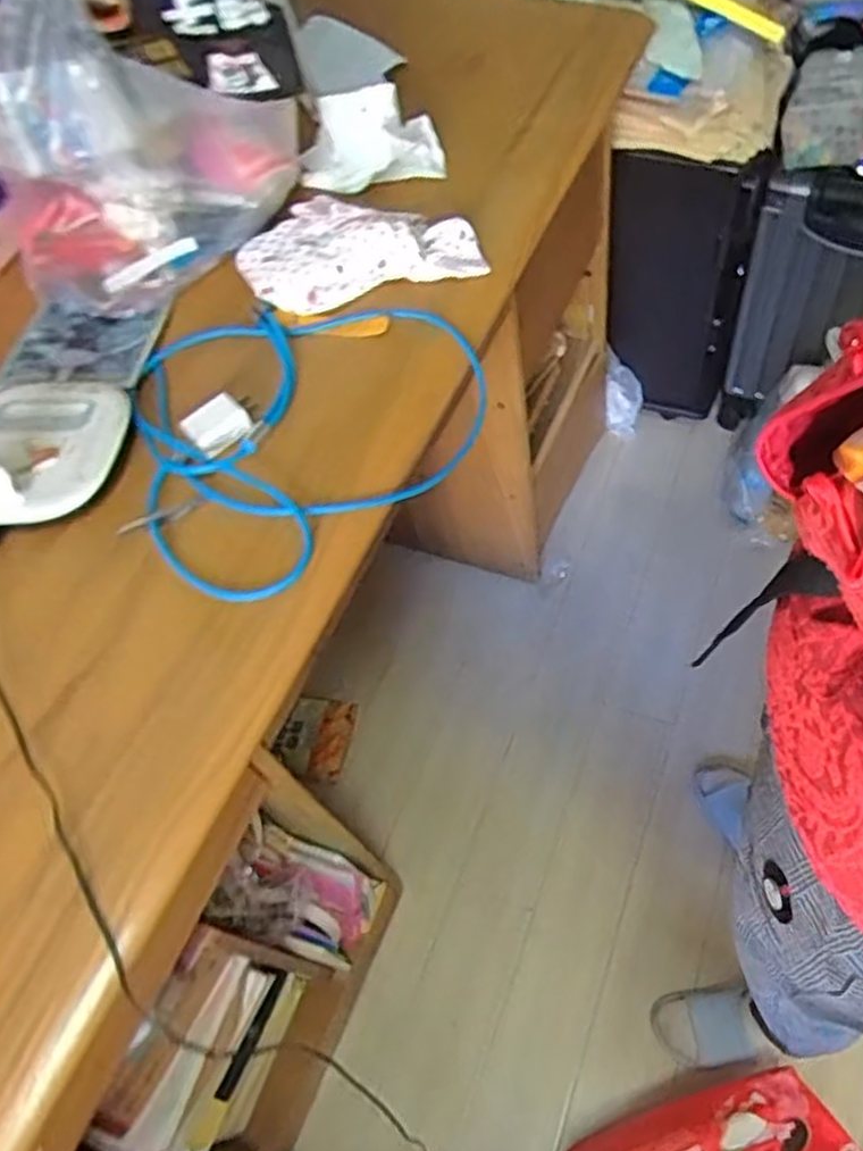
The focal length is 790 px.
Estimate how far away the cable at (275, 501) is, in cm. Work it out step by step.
Opposite edges: (134, 424), (485, 424)
Physical size ≈ 30.4 cm
Size in pixels = 485 − 134 = 351 px
Distance from the camera = focal length × physical size ÷ size in pixels = 790 × 30.4 ÷ 351 = 68.4 cm
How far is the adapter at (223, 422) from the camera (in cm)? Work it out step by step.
Opposite edges: (190, 447), (245, 408)
Physical size ≈ 5.7 cm
Size in pixels = √((245 − 190)² + (447 − 408)²) = 67 px
Distance from the camera = focal length × physical size ÷ size in pixels = 790 × 5.7 ÷ 67 = 67.2 cm
